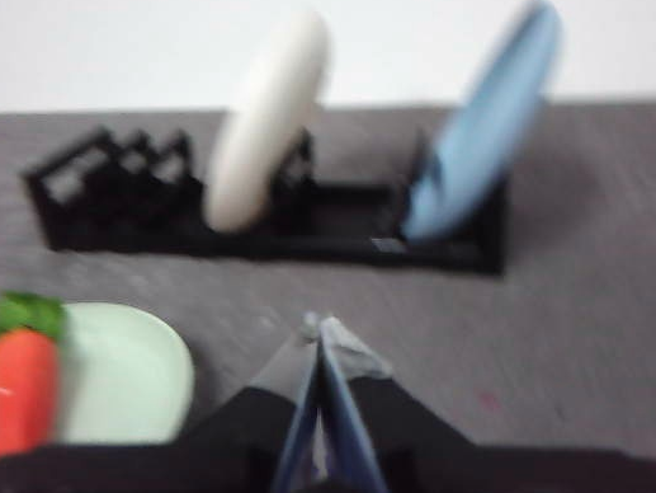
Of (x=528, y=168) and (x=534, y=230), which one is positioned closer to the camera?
(x=534, y=230)

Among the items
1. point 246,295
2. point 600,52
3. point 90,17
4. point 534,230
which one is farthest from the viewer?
point 90,17

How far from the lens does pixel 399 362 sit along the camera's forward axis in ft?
1.186

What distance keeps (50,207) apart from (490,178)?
1.239ft

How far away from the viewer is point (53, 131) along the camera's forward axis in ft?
2.722

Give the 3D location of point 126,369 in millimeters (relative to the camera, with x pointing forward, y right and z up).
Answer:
(378, -132, -80)

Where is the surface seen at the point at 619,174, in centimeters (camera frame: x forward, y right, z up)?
(53.8, 27.3, 6.7)

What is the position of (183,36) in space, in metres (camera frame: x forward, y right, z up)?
(0.800, -0.205, 0.298)

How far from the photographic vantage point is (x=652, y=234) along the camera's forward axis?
45.0cm

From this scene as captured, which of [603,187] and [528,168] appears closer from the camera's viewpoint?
[603,187]

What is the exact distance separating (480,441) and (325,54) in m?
0.301

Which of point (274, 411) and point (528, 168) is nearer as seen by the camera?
point (274, 411)

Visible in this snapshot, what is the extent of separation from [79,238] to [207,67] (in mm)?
395

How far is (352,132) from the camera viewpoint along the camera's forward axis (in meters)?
0.703

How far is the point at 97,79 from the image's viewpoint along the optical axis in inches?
34.25

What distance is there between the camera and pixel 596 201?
50.1 centimetres

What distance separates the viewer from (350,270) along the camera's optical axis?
0.454 metres

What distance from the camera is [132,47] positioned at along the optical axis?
2.712 feet

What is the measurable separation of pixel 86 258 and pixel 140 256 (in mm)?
51

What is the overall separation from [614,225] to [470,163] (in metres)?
0.165

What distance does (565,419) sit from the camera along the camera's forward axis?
312mm

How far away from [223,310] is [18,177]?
0.420 m

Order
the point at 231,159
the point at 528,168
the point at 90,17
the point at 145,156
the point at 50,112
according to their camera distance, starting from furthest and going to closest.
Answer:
the point at 50,112 > the point at 90,17 > the point at 528,168 > the point at 145,156 > the point at 231,159
